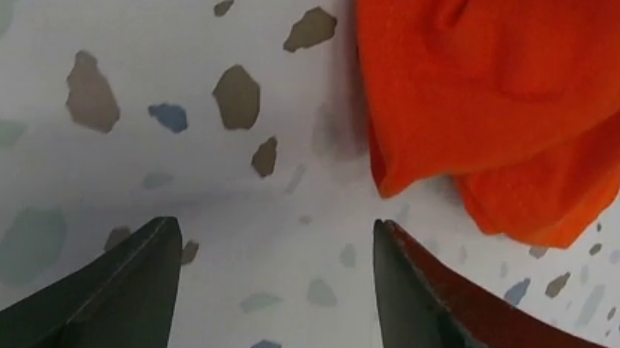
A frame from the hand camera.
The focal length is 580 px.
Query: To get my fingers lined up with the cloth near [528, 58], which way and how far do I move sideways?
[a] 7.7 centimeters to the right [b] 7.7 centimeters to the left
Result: [a] 7.7 centimeters to the right
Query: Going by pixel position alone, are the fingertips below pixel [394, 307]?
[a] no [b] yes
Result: [a] no
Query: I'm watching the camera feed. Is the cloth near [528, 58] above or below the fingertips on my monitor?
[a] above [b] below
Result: [a] above
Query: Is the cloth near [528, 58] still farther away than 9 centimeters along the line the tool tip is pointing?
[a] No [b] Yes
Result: [a] No
